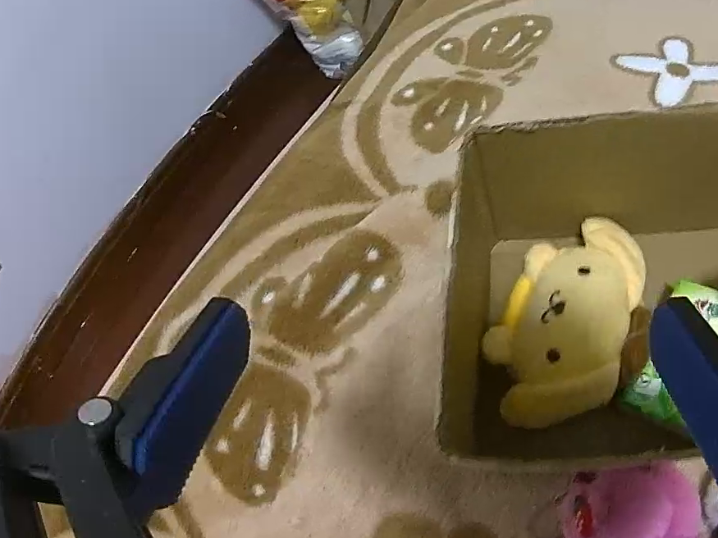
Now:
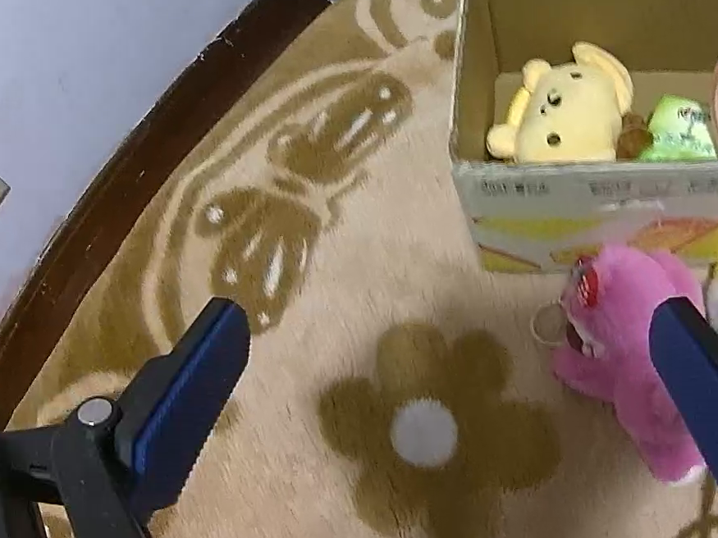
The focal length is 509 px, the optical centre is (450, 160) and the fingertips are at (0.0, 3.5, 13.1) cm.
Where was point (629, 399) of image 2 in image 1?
out of view
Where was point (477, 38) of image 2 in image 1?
[471, 232]
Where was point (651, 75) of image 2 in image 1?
[665, 236]
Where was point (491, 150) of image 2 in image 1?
[486, 356]
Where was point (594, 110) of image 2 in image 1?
[600, 316]
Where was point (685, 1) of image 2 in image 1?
[707, 172]
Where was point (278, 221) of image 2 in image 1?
[267, 391]
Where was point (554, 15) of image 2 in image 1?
[560, 188]
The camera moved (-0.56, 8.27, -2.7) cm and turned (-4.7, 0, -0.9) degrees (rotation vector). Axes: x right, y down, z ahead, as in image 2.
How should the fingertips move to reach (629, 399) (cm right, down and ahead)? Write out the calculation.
In image 1: out of view, so can't triangulate
Depth by eye ≈ 18.8 cm
Right of the camera ≈ 7.6 cm
Down from the camera ≈ 10.1 cm
Offset = (right, down, depth) - fingertips = (7.6, 10.1, 18.8) - (0.0, 3.5, 13.1) = (7.6, 6.6, 5.7) cm
Would closing now pinch that exact spot? no
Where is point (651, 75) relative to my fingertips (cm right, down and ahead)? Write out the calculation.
In image 1: (665, 236)
Lens distortion: too large to triangulate
Depth by eye ≈ 32.1 cm
Right of the camera ≈ 13.6 cm
Down from the camera ≈ -5.7 cm
Offset = (right, down, depth) - fingertips = (13.6, -5.7, 32.1) - (0.0, 3.5, 13.1) = (13.6, -9.2, 19.0) cm
Would closing now pinch that exact spot? no
